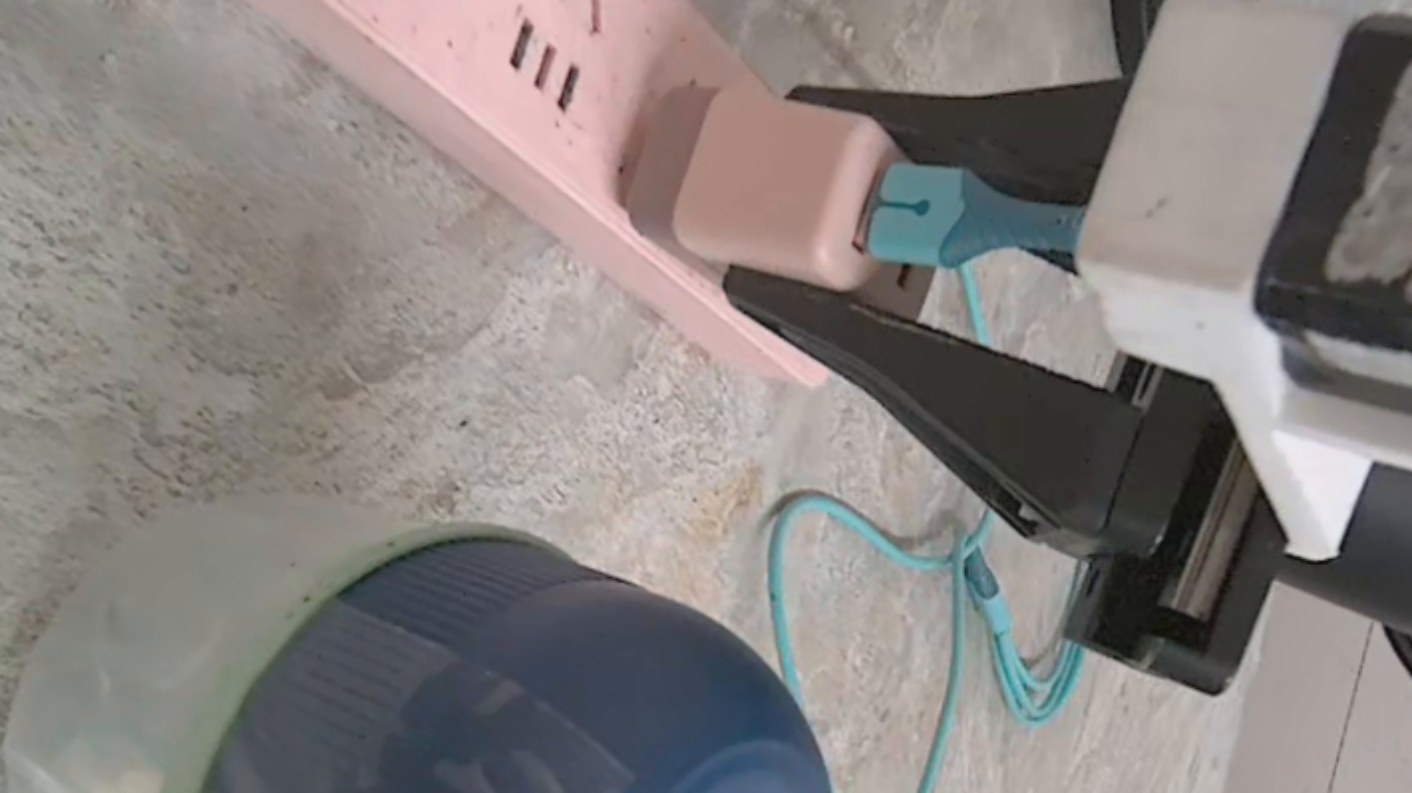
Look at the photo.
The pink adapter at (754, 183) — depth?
roughly 25.2 cm
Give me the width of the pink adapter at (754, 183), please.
roughly 3.6 cm
